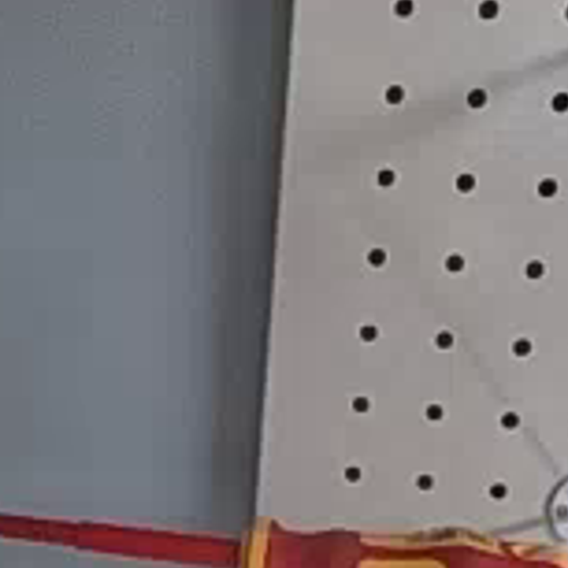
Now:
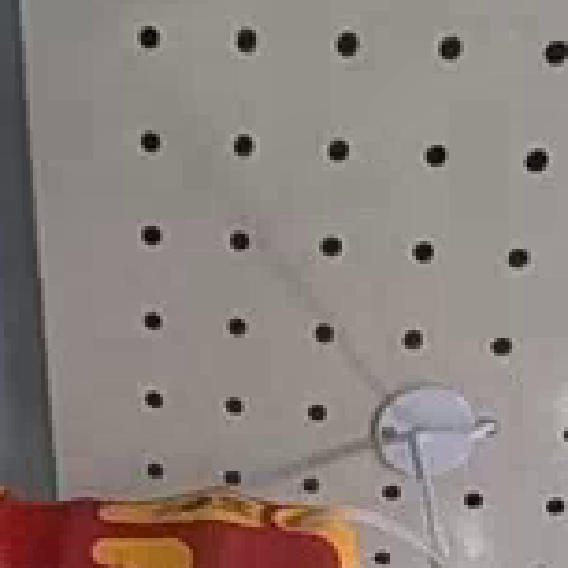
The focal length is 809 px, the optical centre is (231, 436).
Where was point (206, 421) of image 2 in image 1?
[398, 495]
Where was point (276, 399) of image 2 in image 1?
[463, 477]
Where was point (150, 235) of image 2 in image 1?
[366, 333]
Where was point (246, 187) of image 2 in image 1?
[454, 296]
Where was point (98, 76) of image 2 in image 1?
[340, 205]
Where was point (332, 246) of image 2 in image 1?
[523, 347]
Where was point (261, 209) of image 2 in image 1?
[465, 315]
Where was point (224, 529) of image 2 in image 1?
[473, 554]
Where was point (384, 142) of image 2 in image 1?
out of view
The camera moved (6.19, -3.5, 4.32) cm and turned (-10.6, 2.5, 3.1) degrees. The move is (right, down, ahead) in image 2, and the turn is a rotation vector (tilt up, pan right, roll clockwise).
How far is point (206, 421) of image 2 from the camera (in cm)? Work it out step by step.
Match in image 1: (398, 495)
Lens distortion: small
Corrected for the turn = (398, 495) rotated by (10.6, -2.5, -3.1) degrees = (361, 337)
Shift in x = 361 − 206 = 155 px
Pixels from centre = 361 − 231 = 130 px
Depth = (focal length × move right − pixels from centre × move ahead) / shift = (809 × 6.19 − 130 × 4.32) / 155 = (5007.71 − 561.6) / 155 = 4446.11 / 155 = 28.7 cm
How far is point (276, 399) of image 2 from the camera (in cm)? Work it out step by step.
Match in image 1: (463, 477)
Lens distortion: small
Corrected for the turn = (463, 477) rotated by (10.6, -2.5, -3.1) degrees = (425, 315)
Shift in x = 425 − 276 = 149 px
Pixels from centre = 425 − 231 = 194 px
Depth = (focal length × move right − pixels from centre × move ahead) / shift = (809 × 6.19 − 194 × 4.32) / 149 = (5007.71 − 838.08) / 149 = 4169.63 / 149 = 28.0 cm
